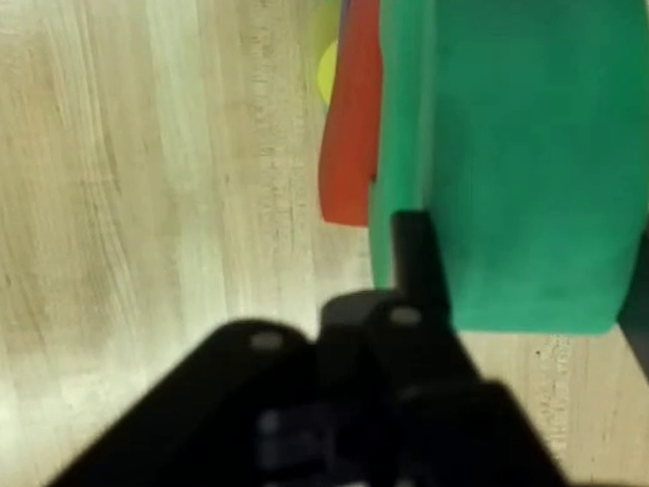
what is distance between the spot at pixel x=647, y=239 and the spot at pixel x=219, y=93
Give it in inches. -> Just about 15.1 inches.
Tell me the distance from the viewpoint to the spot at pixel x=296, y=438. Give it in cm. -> Roughly 11.7 centimeters.
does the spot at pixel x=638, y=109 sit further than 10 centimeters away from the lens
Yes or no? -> yes
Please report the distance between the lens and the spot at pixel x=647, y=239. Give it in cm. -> The camera is 15.7 centimeters from the spot at pixel x=647, y=239.
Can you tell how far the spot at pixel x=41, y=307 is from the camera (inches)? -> About 22.2 inches from the camera.
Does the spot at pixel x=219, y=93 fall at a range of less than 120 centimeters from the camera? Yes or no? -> yes
